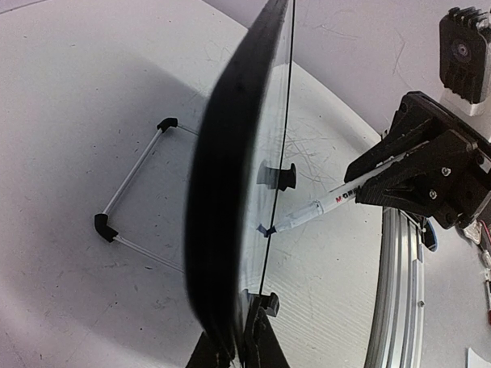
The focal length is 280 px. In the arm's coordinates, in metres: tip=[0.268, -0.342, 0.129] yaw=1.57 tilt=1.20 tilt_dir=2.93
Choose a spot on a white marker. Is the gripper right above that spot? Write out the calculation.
White marker: pixel (344, 194)
Going straight down, the gripper lands at: (163, 341)
Offset right in the image ~ 0.066 m
Offset up in the image ~ 0.072 m
Image right, in the arm's axes = (cos(yaw), sin(yaw)) = (cos(1.57), sin(1.57)) = (0.001, 1.000)
Image up, in the arm's axes = (-sin(yaw), cos(yaw)) = (-1.000, 0.001)
Move = offset right * image right + offset up * image up = 0.066 * (0.001, 1.000) + 0.072 * (-1.000, 0.001) = (-0.072, 0.066) m
New position = tip + move = (0.268, -0.342) + (-0.072, 0.066) = (0.196, -0.276) m
Distance to move = sqrt((-0.072)**2 + 0.066**2) = 0.098 m
Lined up (within 0.02 m)? 0.098 >= 0.02, so no
